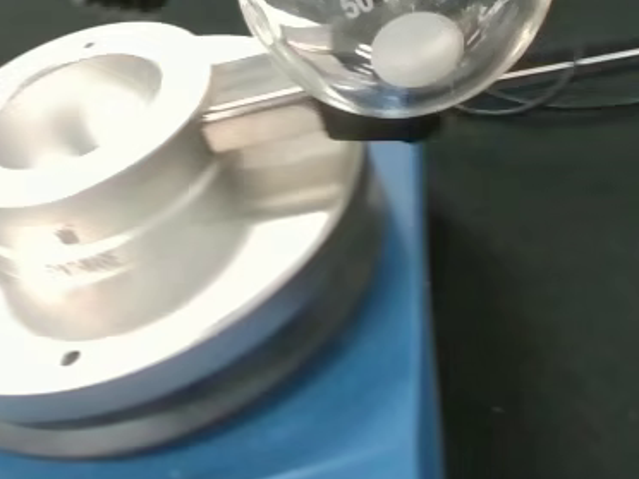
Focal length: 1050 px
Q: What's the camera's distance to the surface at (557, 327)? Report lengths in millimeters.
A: 335 millimeters.
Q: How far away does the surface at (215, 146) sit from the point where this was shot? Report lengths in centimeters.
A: 27.2 centimeters.
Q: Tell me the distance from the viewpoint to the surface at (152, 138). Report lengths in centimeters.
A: 25.9 centimeters.
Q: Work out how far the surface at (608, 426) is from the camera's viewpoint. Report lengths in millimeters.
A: 304 millimeters.
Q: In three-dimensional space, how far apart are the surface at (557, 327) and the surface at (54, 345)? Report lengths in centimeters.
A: 16.1 centimeters.
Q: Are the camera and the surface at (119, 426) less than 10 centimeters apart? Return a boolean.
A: False
